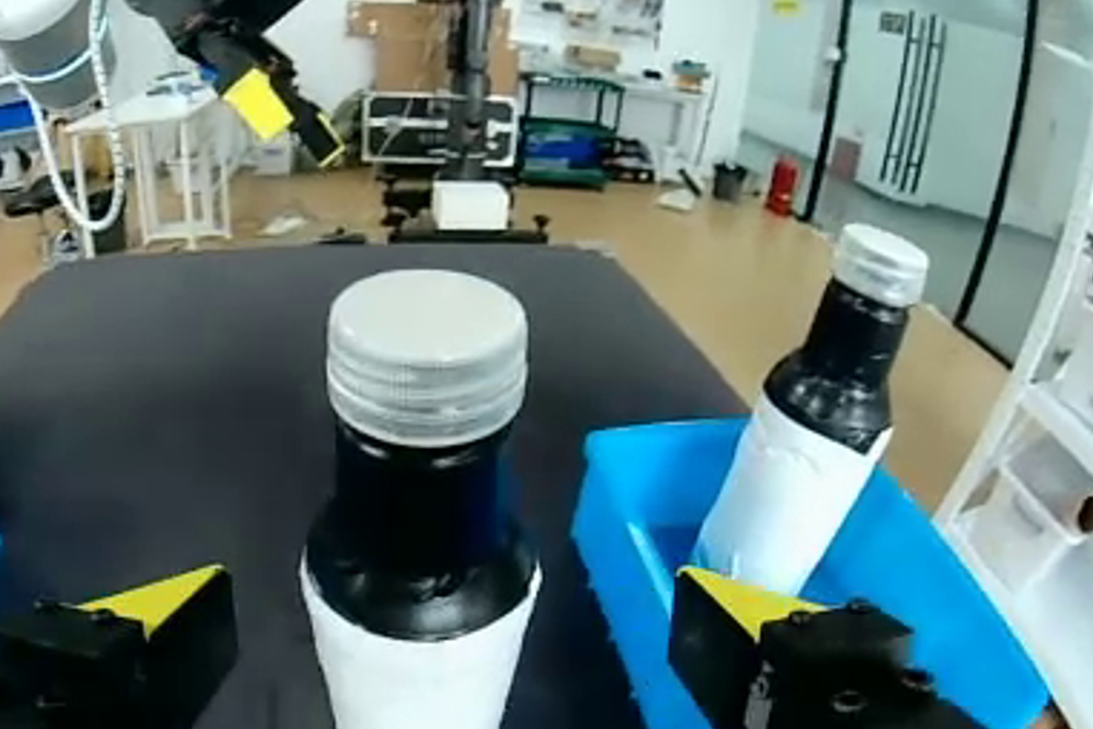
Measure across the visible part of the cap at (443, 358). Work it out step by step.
Actual size ≈ 3.7 cm
Opposite edges: (328, 358), (526, 358)
Apparent size = 526 − 328 = 198 px
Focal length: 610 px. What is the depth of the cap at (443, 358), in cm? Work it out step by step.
Distance = focal length × actual size ÷ apparent size = 610 × 3.7 ÷ 198 = 11.4 cm
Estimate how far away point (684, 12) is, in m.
3.948
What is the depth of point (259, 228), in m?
2.851
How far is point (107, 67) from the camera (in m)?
0.437
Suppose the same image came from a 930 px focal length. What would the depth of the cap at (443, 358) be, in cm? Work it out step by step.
Distance = focal length × actual size ÷ apparent size = 930 × 3.7 ÷ 198 = 17.4 cm
